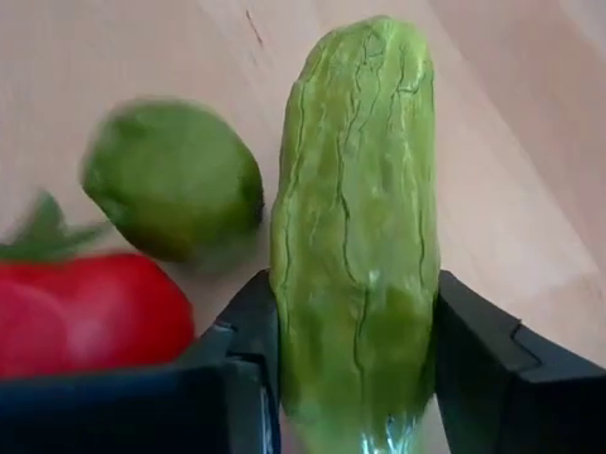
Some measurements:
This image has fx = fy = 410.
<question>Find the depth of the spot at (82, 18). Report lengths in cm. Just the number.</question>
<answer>18.8</answer>
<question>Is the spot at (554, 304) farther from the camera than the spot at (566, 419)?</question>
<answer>Yes.</answer>
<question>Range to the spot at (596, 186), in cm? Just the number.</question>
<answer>12.8</answer>
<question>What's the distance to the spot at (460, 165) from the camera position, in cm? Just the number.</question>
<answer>13.5</answer>
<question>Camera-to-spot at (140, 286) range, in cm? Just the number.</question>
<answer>8.7</answer>
